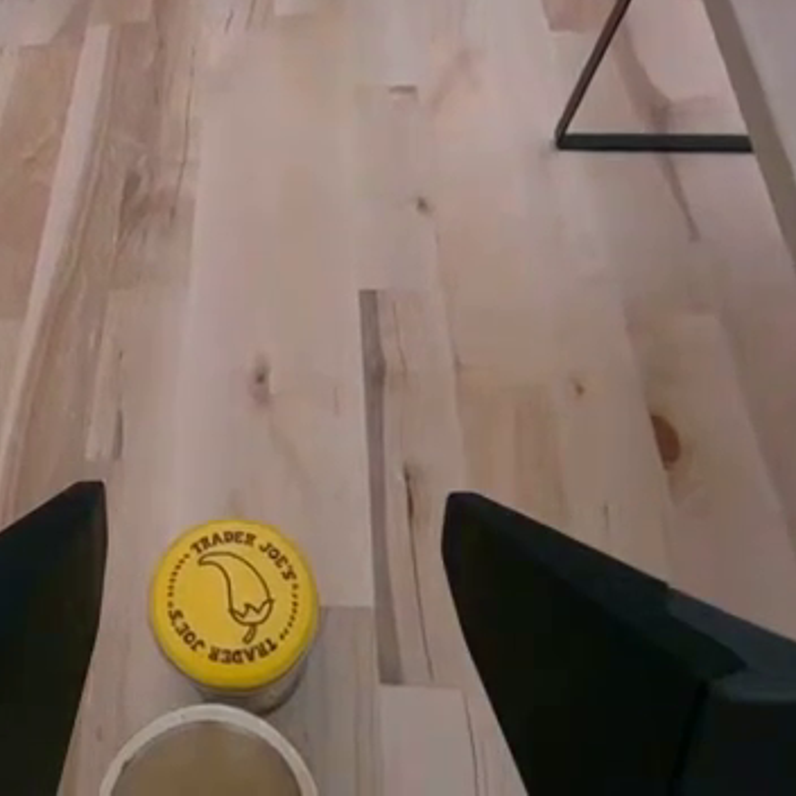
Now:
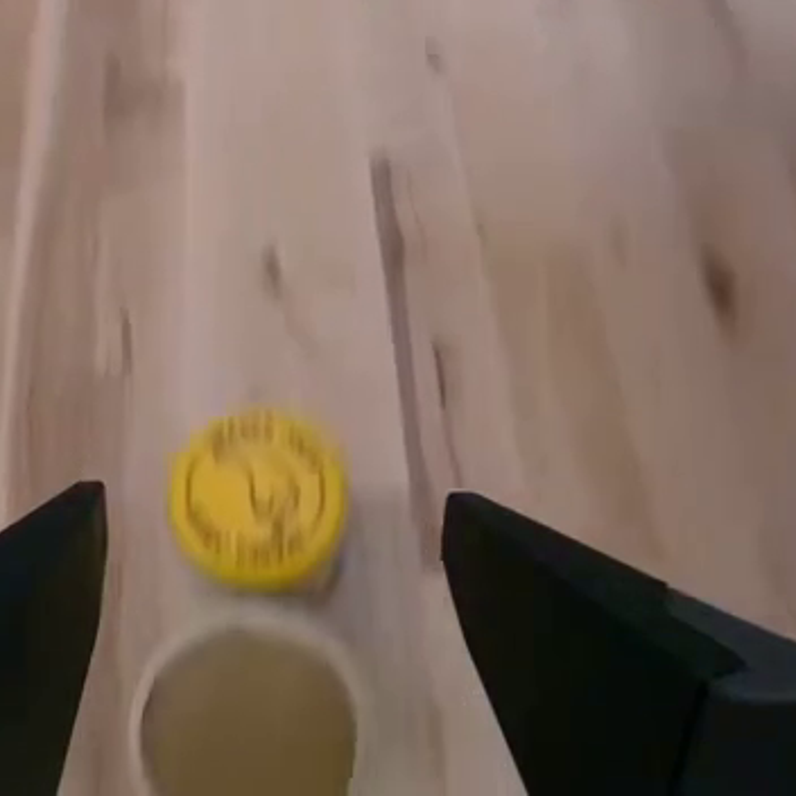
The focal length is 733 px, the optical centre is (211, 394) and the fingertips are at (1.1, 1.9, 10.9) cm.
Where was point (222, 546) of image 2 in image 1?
[198, 644]
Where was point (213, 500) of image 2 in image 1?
[193, 599]
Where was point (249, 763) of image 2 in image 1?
out of view
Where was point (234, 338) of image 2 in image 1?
[220, 442]
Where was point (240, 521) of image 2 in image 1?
[217, 621]
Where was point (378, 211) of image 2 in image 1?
[364, 338]
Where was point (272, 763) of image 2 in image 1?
out of view
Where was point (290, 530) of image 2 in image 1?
[263, 633]
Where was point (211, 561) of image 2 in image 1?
[187, 657]
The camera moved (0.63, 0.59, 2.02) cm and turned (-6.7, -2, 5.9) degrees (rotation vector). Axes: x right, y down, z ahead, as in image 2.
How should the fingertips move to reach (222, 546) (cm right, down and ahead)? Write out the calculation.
In image 1: (198, 644)
Lens distortion: small
With the camera's turn undone = (198, 644) rotated by (6.7, 2, -5.9) degrees = (244, 551)
Disparity in x = 244 - 222 = 22 px
Pixels from centre = 244 - 211 = 33 px
Depth = (focal length * move right - pixels from centre * move ahead) / disparity = (733 * 0.63 - 33 * 2.02) / 22 = (461.79 - 66.66) / 22 = 395.13 / 22 = 18.0 cm
Right of the camera = (x - centre x) * depth / focal length = (222 - 211) * 18.0 / 733 = 0.3 cm
Down from the camera = (y - centre y) * depth / focal length = (546 - 394) * 18.0 / 733 = 3.7 cm
Offset = (right, down, depth) - fingertips = (0.3, 3.7, 18.0) - (1.1, 1.9, 10.9) = (-0.8, 1.8, 7.1) cm
Is that point where the fingertips would close? no
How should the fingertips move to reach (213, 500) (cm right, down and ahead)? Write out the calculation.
In image 1: (193, 599)
Lens distortion: small
With the camera's turn undone = (193, 599) rotated by (6.7, 2, -5.9) degrees = (235, 509)
Disparity in x = 235 - 213 = 22 px
Pixels from centre = 235 - 211 = 24 px
Depth = (focal length * move right - pixels from centre * move ahead) / disparity = (733 * 0.63 - 24 * 2.02) / 22 = (461.79 - 48.48) / 22 = 413.31 / 22 = 18.8 cm
Right of the camera = (x - centre x) * depth / focal length = (213 - 211) * 18.8 / 733 = 0.1 cm
Down from the camera = (y - centre y) * depth / focal length = (500 - 394) * 18.8 / 733 = 2.7 cm
Offset = (right, down, depth) - fingertips = (0.1, 2.7, 18.8) - (1.1, 1.9, 10.9) = (-1.0, 0.8, 7.9) cm
Is that point where the fingertips would close? no
